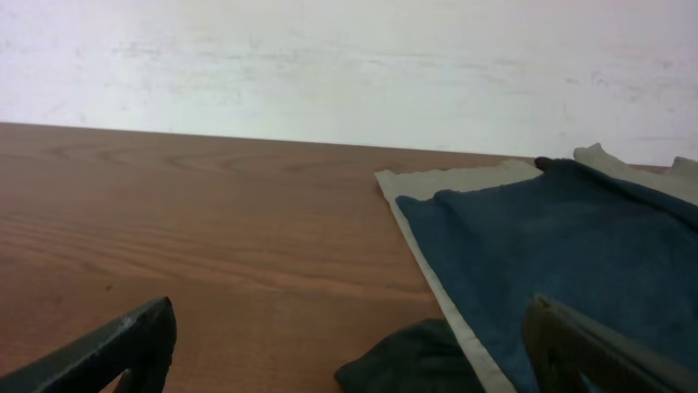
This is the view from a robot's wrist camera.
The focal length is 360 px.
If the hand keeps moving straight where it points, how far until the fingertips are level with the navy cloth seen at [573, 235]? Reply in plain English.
Around 236 mm to go.
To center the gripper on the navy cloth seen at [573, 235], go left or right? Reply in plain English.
Should be right.
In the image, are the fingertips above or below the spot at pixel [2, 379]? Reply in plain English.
The fingertips appear above the spot at pixel [2, 379] in the image.
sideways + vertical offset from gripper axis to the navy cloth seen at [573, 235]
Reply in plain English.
Move 228 mm right and 113 mm down.
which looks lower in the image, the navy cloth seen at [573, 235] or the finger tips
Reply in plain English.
The finger tips are lower in the image.
